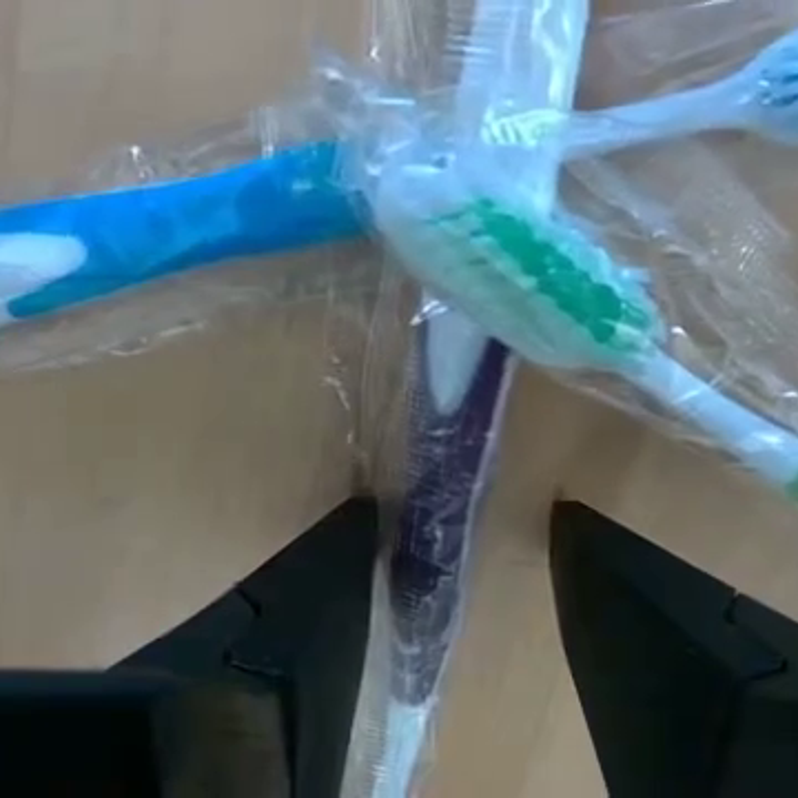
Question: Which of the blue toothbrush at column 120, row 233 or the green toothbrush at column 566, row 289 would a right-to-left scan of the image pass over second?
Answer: the blue toothbrush

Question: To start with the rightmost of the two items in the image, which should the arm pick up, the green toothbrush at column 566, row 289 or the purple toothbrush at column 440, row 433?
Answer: the green toothbrush

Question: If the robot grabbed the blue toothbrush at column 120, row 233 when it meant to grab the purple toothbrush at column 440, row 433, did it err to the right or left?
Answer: left

